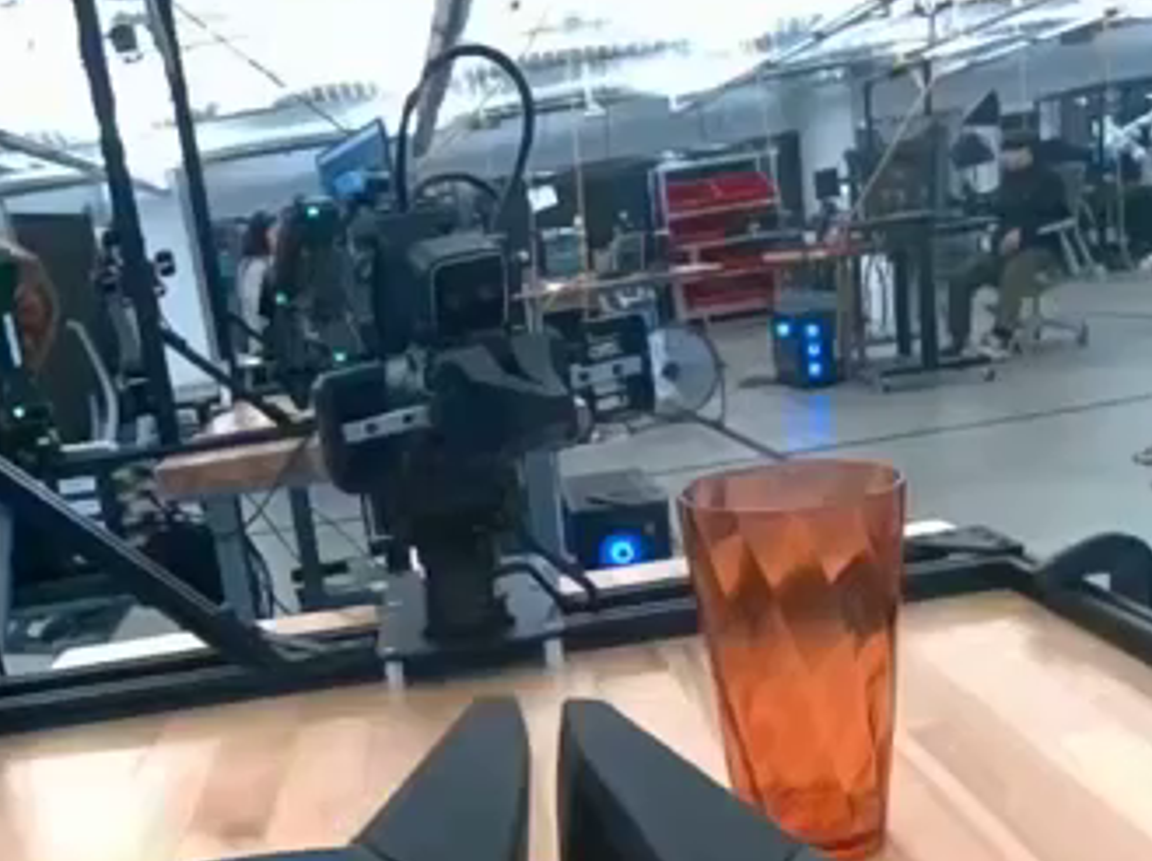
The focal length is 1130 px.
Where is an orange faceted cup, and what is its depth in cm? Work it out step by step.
Position in the image: (789, 526)
Edges: (709, 654), (895, 662)
Span in pixels = √((895 − 709)² + (662 − 654)²) = 186 px
True span ≈ 7.9 cm
Depth = focal length × true span ÷ span in pixels = 1130 × 7.9 ÷ 186 = 48.0 cm
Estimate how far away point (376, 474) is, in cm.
64.3
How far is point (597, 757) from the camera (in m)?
0.09
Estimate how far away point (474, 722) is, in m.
0.09
